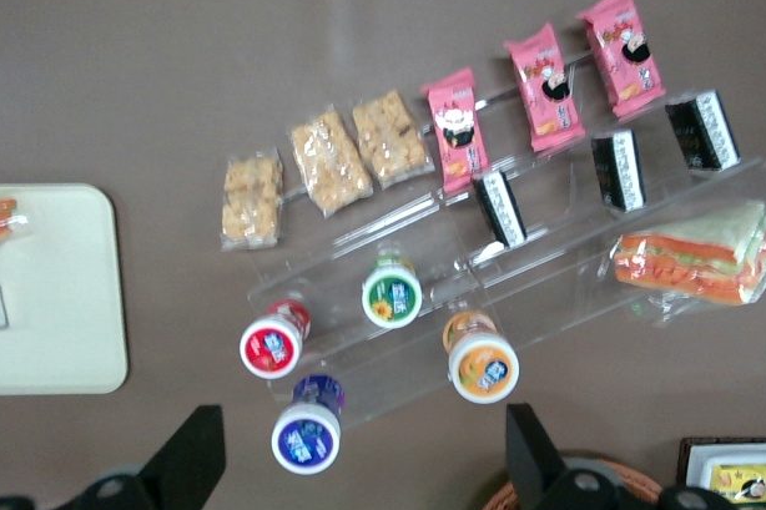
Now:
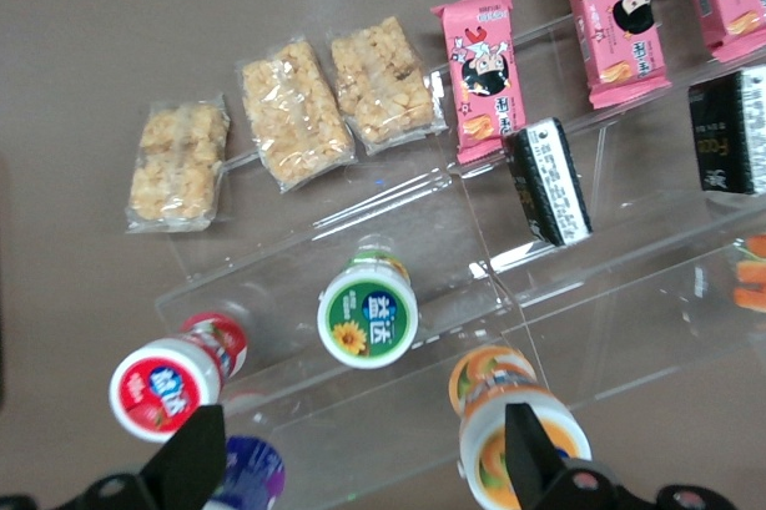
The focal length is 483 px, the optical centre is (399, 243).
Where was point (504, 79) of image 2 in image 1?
[471, 136]
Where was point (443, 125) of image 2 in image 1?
[432, 167]
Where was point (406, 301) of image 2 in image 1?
[414, 286]
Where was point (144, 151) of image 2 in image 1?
[227, 193]
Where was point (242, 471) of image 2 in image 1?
[323, 392]
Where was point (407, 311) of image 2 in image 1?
[415, 292]
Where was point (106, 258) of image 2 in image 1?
[199, 267]
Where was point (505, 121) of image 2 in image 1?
[474, 164]
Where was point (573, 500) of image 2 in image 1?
on the gripper
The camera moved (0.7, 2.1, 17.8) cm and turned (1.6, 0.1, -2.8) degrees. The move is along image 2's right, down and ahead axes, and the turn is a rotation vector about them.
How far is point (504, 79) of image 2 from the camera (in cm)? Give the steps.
Match in image 1: (471, 136)
Lens distortion: small
Without the rotation = (471, 136) rotated by (-1.6, -0.1, 2.8) degrees = (475, 154)
Shift in y = 154 - 79 = 75 px
Pixels from centre = 154 - 243 = -89 px
Depth = (focal length * move down - pixels from centre * move ahead) / shift = (483 * 2.1 - (-89) * 17.8) / 75 = (1014.3 - (-1584.2)) / 75 = 2598.5 / 75 = 34.6 cm
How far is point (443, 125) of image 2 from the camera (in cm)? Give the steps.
Match in image 1: (432, 167)
Lens distortion: small
Without the rotation = (432, 167) rotated by (-1.6, -0.1, 2.8) degrees = (434, 182)
Shift in y = 182 - 125 = 57 px
Pixels from centre = 182 - 243 = -61 px
Depth = (focal length * move down - pixels from centre * move ahead) / shift = (483 * 2.1 - (-61) * 17.8) / 57 = (1014.3 - (-1085.8)) / 57 = 2100.1 / 57 = 36.8 cm
